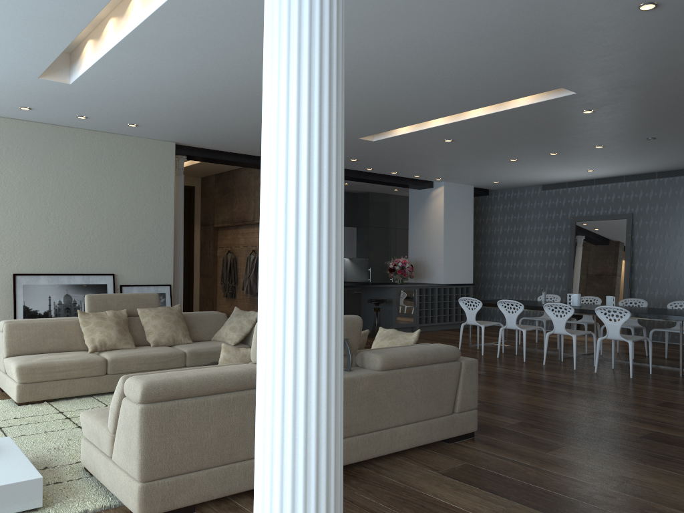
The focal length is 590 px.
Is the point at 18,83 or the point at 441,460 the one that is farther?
the point at 18,83

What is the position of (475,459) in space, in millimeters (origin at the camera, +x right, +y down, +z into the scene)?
(888, 1344, 3928)

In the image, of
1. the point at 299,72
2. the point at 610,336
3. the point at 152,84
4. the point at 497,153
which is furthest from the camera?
the point at 497,153

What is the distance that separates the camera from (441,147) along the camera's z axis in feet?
28.0

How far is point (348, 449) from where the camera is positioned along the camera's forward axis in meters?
3.64

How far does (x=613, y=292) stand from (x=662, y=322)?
3.11 feet

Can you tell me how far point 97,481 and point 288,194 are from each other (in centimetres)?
297

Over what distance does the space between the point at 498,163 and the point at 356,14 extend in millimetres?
6234

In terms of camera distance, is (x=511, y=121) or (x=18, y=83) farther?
(x=511, y=121)

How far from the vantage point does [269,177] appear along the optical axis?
3.76 feet

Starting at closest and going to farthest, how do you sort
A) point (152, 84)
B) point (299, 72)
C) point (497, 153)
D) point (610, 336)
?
point (299, 72) → point (152, 84) → point (610, 336) → point (497, 153)

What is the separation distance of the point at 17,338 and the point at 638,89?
639 cm

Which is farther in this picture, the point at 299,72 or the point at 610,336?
the point at 610,336

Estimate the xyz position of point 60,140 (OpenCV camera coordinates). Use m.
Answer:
(-3.53, -1.45, 7.42)

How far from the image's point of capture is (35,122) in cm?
725

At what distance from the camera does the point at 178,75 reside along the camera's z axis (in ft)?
17.7

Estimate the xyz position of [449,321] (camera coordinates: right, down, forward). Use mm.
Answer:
(2204, 1339, 12175)

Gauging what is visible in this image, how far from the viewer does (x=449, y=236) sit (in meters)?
12.0

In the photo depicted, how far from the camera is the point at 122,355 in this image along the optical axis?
5757mm

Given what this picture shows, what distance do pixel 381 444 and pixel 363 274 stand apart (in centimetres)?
1000

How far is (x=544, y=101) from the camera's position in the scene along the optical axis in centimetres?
614

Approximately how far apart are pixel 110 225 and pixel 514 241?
8.36 m

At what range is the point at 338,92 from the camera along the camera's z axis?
117 centimetres
